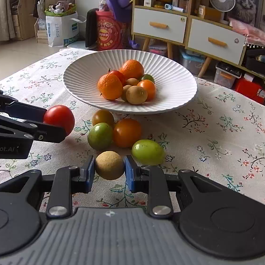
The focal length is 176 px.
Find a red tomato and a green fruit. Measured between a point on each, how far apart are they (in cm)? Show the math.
Red tomato: pixel (59, 119), depth ≈ 18.0 cm
Green fruit: pixel (148, 152), depth ≈ 16.8 cm
Offset across the image ≈ 9.6 cm
Depth offset = 18.0 - 16.8 = 1.2 cm
Distance = √(offset across the image² + depth offset²) = √(9.6² + 1.2²) = 9.7 cm
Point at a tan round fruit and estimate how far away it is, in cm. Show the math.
Location: (109, 165)
Edges: (109, 151), (109, 180)
Size in the image = 180 - 151 = 29 px
True size ≈ 2.2 cm
Distance from the camera = focal length × true size / size in the image = 176 × 2.2 / 29 = 13.4 cm
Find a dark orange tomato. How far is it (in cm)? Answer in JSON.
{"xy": [103, 118], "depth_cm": 20.8}
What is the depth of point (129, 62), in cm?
27.5
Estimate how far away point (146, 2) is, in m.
0.934
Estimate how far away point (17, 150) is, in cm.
10.8
